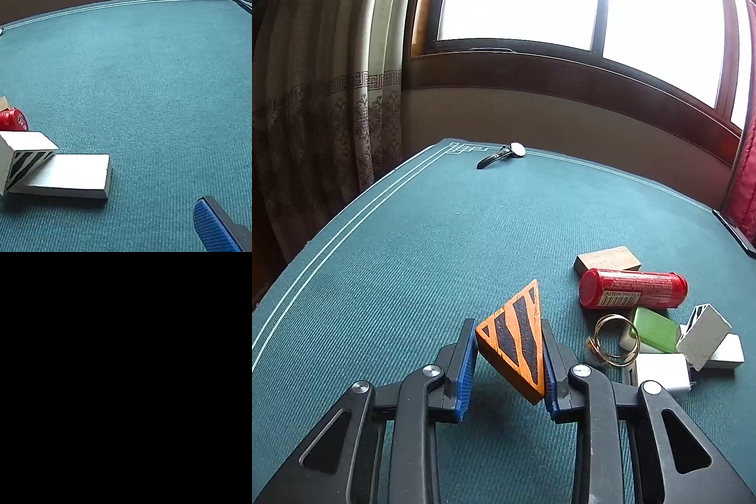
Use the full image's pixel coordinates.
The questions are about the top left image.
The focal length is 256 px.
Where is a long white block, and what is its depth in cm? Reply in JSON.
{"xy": [68, 173], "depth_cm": 18.3}
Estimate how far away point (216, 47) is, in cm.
28.7
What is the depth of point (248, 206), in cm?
14.7
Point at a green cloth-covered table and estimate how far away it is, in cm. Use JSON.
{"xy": [135, 65], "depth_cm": 28.7}
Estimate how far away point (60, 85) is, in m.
0.291
